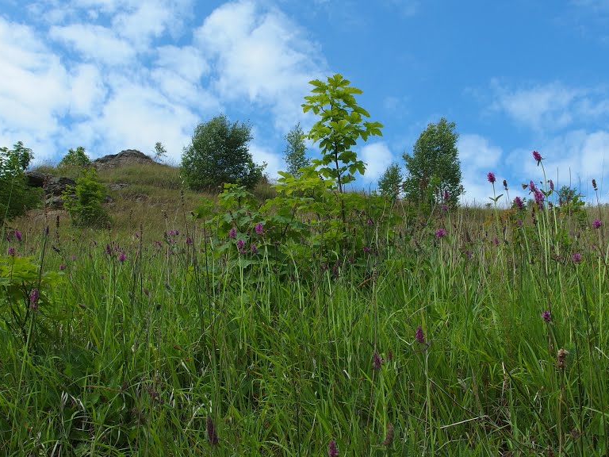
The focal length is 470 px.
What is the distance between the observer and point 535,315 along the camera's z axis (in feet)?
8.00

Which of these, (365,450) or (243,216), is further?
(243,216)

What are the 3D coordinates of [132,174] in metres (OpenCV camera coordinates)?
(-11.84, -3.77, 33.56)

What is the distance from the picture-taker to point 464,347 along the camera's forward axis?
2.28 metres

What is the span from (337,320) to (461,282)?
1070 mm

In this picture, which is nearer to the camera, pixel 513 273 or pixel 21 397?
pixel 21 397

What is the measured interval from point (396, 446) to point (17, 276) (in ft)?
7.67

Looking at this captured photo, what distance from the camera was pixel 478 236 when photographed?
186 inches

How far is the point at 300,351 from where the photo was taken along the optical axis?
2.53 m

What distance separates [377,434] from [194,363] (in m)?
1.44

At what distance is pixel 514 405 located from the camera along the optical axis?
212 centimetres

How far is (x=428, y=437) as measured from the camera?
5.71ft

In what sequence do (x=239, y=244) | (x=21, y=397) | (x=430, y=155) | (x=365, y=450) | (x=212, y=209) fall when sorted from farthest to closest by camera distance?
(x=430, y=155) > (x=212, y=209) > (x=239, y=244) > (x=21, y=397) > (x=365, y=450)

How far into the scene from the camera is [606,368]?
2086 millimetres

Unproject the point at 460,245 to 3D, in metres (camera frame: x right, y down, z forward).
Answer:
(1.19, 0.13, 3.49)

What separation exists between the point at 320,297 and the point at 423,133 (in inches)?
1302

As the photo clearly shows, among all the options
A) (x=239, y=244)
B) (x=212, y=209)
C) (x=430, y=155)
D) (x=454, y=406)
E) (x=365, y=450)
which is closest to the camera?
(x=365, y=450)

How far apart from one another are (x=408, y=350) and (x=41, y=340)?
2.21 metres

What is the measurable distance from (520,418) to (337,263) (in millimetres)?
1784

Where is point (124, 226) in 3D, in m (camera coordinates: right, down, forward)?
(-7.24, -0.08, 19.54)

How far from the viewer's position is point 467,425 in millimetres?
2008

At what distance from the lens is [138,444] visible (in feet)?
6.65

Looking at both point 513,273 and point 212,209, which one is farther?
point 212,209
